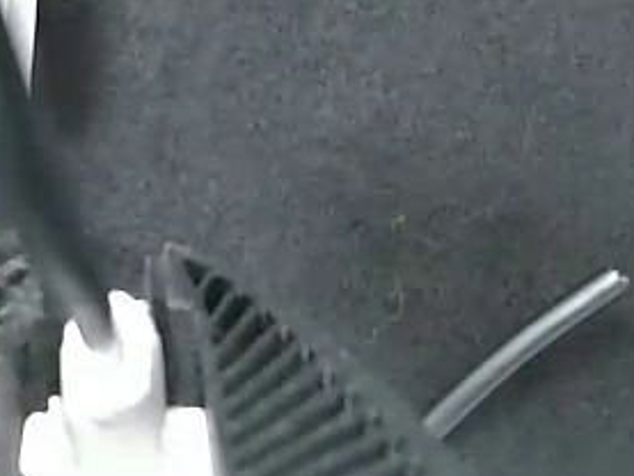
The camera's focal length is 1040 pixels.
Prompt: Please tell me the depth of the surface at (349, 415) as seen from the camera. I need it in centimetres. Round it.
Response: 10 cm

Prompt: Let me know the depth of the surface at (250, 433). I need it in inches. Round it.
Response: 4 in

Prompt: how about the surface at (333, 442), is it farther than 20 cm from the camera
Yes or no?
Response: no

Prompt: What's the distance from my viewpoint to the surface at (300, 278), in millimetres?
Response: 189 mm

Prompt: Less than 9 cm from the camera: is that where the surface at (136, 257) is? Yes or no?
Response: no

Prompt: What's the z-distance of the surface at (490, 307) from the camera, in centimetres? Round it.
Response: 19 cm

